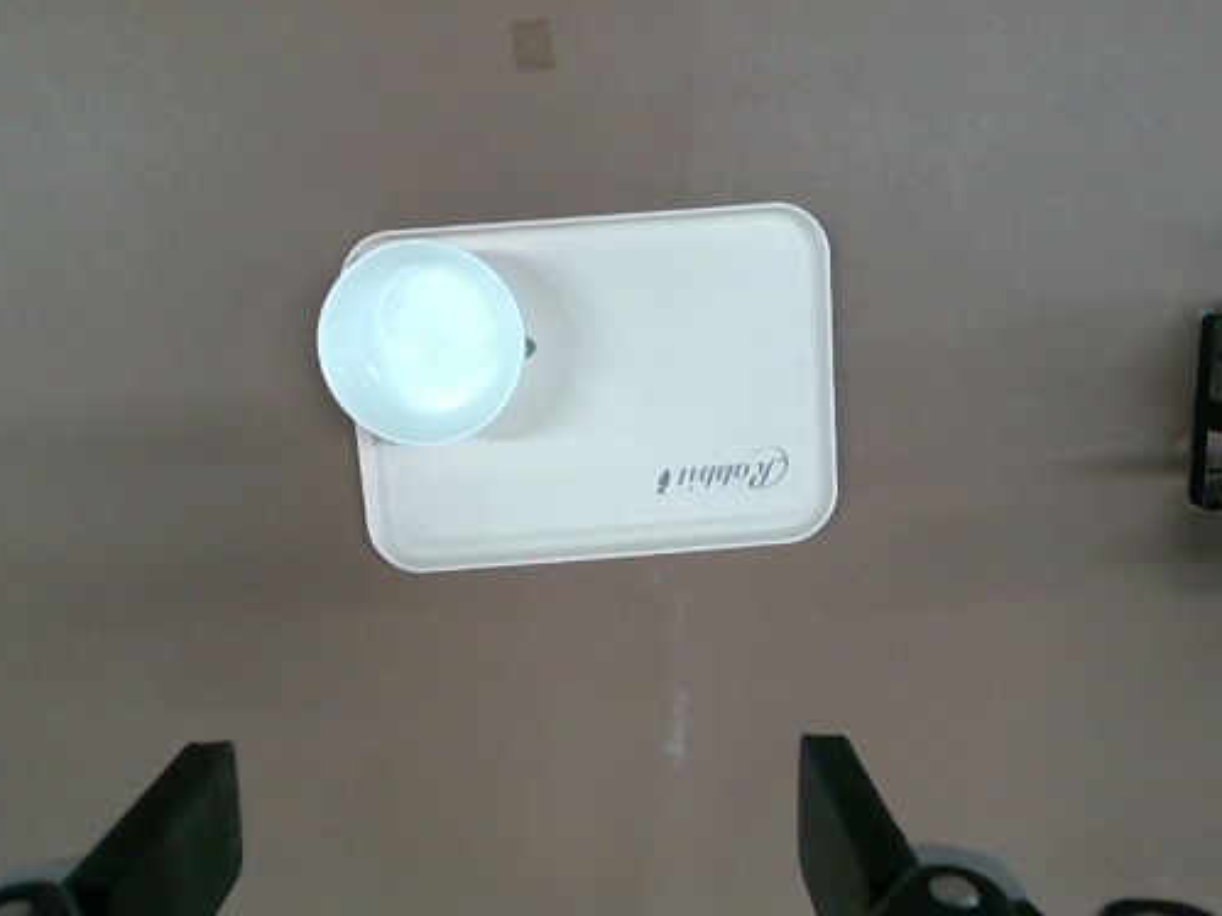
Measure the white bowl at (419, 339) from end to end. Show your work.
Real size ≈ 12.1 cm
Opposite edges: (346, 268), (493, 415)
Size in pixels = √((493 − 346)² + (415 − 268)²) = 208 px
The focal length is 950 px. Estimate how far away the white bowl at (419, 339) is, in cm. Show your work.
Depth = focal length × real size ÷ size in pixels = 950 × 12.1 ÷ 208 = 55.3 cm
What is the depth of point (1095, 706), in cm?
65.7
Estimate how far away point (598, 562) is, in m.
0.630
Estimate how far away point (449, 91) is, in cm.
57.9
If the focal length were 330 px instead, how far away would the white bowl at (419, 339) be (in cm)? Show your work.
Depth = focal length × real size ÷ size in pixels = 330 × 12.1 ÷ 208 = 19.2 cm
